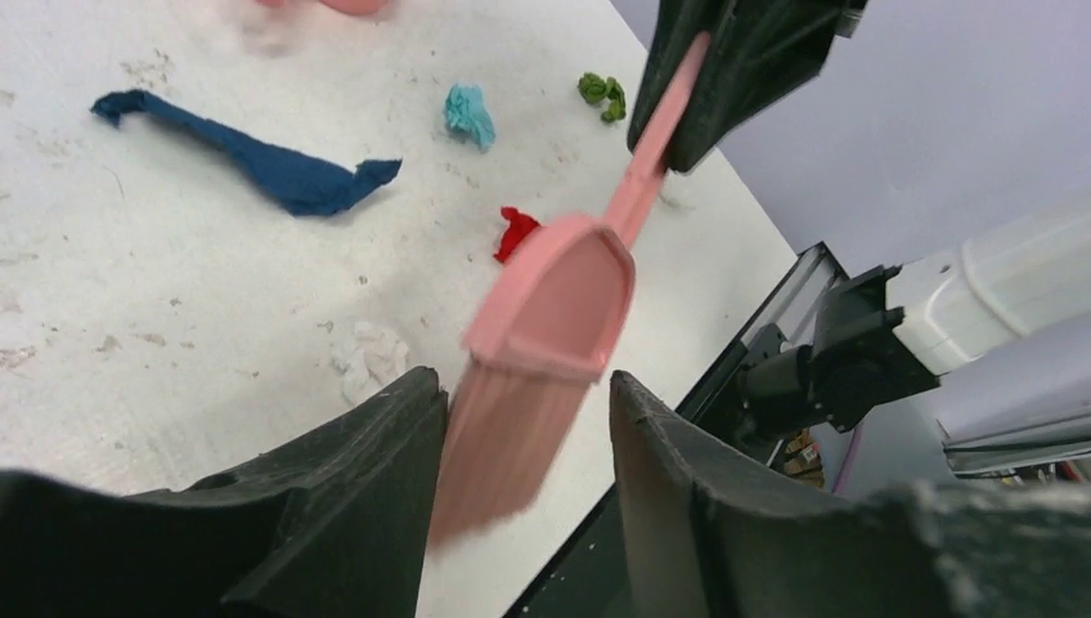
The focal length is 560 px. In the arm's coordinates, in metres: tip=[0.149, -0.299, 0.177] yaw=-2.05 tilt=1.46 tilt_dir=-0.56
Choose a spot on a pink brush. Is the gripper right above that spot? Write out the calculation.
Pink brush: at (543, 334)
Where the gripper would land: (509, 388)
Offset right in the picture ≈ 0.010 m
Offset up in the picture ≈ 0.020 m
Picture right, in the arm's axes = (cos(yaw), sin(yaw)) = (cos(-2.05), sin(-2.05)) = (-0.461, -0.887)
Picture up, in the arm's axes = (-sin(yaw), cos(yaw)) = (0.887, -0.461)
Move = offset right × picture right + offset up × picture up = 0.010 × (-0.461, -0.887) + 0.020 × (0.887, -0.461) = (0.013, -0.018) m
Target = tip + move = (0.149, -0.299) + (0.013, -0.018) = (0.162, -0.317) m
Distance to move = √(0.013² + (-0.018)²) = 0.022 m
Lined up (within 0.02 m)? 0.022 ≥ 0.02, so no
